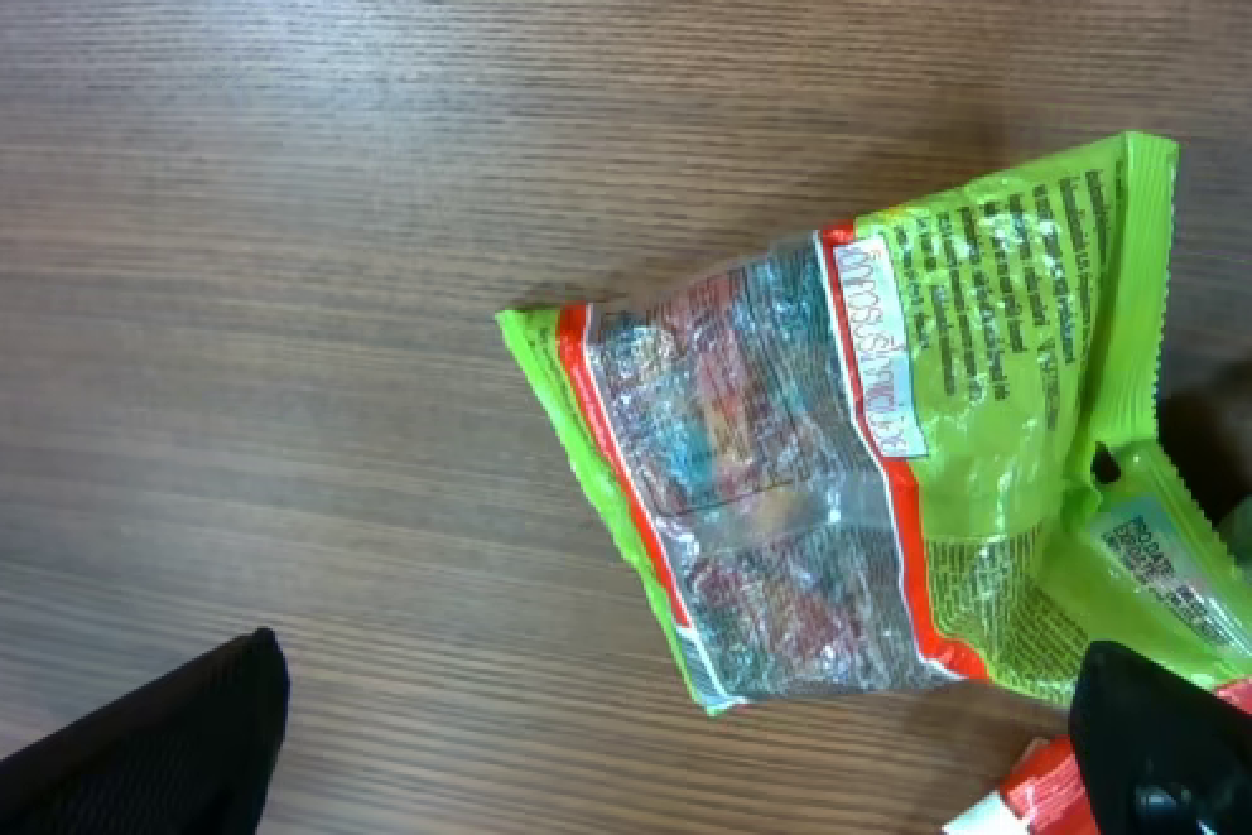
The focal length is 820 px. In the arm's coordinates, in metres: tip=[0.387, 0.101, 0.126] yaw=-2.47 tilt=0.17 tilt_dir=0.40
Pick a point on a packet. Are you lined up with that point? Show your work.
Packet: at (834, 417)
Where the gripper would land: (755, 357)
Error right in the image ≈ 0.020 m
Error up in the image ≈ -0.011 m
Image right, in the arm's axes = (cos(yaw), sin(yaw)) = (cos(-2.47), sin(-2.47)) = (-0.783, -0.622)
Image up, in the arm's axes = (-sin(yaw), cos(yaw)) = (0.622, -0.783)
Move = error right · image right + error up · image up = 0.020 · (-0.783, -0.622) + (-0.011) · (0.622, -0.783) = (-0.023, -0.004) m
Goal = tip + move = (0.387, 0.101) + (-0.023, -0.004) = (0.364, 0.097) m
Distance to move = √((-0.023)² + (-0.004)²) = 0.023 m
Lined up (within 0.02 m)? 0.023 ≥ 0.02, so no
